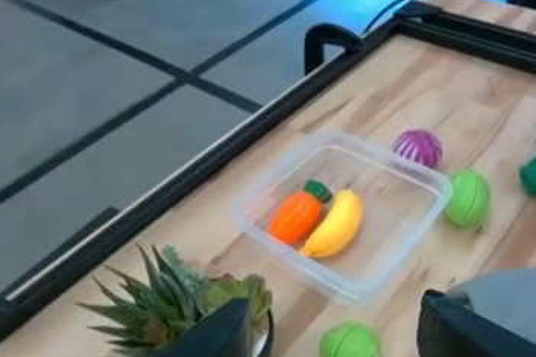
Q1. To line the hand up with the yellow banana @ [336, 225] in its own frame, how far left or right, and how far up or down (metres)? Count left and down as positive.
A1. -0.040, 0.110

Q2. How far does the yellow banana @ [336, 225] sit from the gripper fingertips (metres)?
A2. 0.395

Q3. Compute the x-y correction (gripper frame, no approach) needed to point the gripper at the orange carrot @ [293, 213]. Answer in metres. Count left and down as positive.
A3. 0.003, 0.102

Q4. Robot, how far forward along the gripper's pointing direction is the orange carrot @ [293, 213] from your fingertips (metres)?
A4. 0.390

